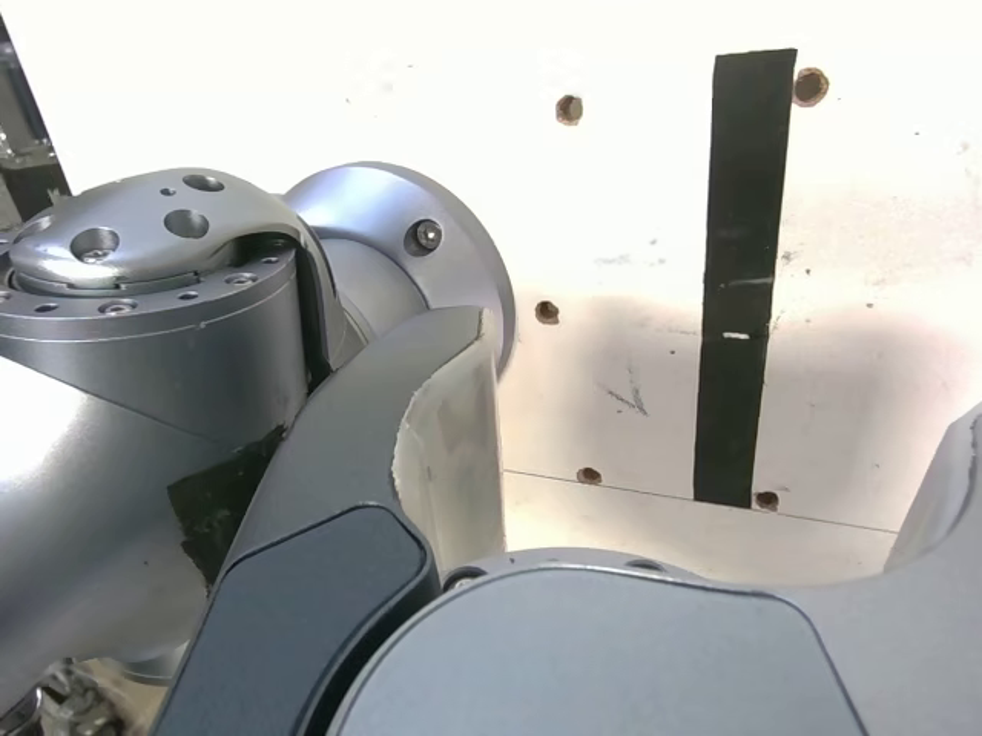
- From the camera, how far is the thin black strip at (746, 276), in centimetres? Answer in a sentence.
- From where the picture was taken, the thin black strip at (746, 276) is about 18.3 cm away.
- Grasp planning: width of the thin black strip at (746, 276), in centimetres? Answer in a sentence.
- To fit around the thin black strip at (746, 276), the fingers should spread 2.1 cm.
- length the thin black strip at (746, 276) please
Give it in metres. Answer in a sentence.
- The object referred to as the thin black strip at (746, 276) is roughly 0.150 m long.
